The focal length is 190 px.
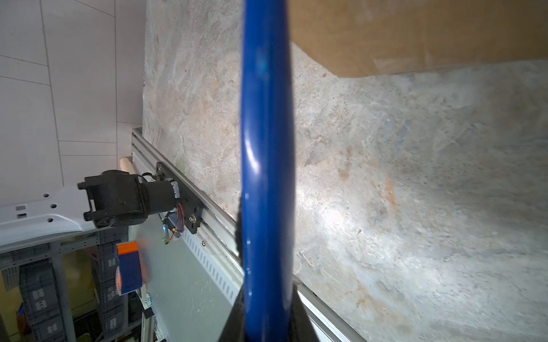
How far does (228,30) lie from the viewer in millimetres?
275

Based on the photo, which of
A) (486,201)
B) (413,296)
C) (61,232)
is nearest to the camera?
(486,201)

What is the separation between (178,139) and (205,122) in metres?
0.108

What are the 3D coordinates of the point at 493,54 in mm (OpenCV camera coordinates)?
(142, -77, 120)

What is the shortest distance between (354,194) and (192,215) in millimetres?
299

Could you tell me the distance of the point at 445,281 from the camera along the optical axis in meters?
0.148

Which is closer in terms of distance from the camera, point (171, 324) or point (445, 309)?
point (445, 309)

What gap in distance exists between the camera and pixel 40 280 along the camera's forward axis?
1.487m

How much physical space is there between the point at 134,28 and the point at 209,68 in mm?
371

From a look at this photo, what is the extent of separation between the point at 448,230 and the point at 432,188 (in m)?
0.031

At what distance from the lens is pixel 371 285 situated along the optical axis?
0.605 ft

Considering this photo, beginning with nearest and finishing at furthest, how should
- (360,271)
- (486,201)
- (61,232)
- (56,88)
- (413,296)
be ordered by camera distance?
(486,201) → (413,296) → (360,271) → (61,232) → (56,88)

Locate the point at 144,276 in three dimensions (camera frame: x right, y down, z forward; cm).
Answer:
(-40.5, 29.1, 65.4)

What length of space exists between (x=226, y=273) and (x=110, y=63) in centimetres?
57.1

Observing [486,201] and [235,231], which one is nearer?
[486,201]

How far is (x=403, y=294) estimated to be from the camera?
0.168 metres

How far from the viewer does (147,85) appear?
1.575ft

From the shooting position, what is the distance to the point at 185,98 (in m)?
0.372

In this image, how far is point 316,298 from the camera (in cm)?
22.8

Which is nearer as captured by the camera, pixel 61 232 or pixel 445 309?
pixel 445 309

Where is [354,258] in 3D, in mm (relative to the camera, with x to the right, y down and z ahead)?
(91, 69, 192)

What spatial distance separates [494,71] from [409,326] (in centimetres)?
18.9

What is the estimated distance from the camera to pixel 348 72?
0.563 feet
